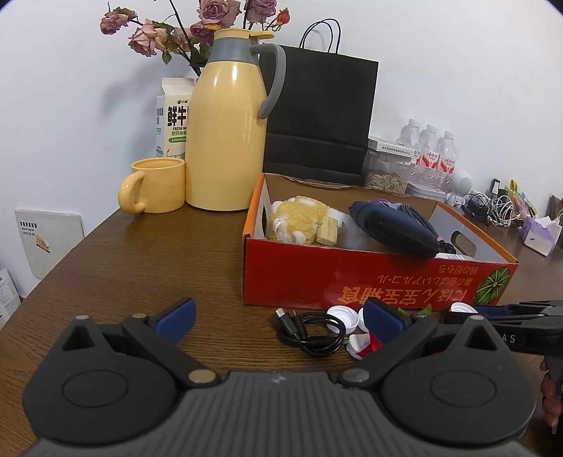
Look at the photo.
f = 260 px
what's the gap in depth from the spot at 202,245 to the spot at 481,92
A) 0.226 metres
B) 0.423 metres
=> A
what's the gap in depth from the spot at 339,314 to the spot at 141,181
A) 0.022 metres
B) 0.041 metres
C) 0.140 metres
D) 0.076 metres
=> C
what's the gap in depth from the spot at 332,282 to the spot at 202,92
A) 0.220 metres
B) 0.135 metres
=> B
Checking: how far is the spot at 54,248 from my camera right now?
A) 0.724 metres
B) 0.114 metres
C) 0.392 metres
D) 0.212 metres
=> A
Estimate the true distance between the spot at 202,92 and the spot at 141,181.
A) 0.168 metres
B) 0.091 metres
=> A
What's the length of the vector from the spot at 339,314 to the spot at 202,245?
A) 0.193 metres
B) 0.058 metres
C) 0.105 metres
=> A
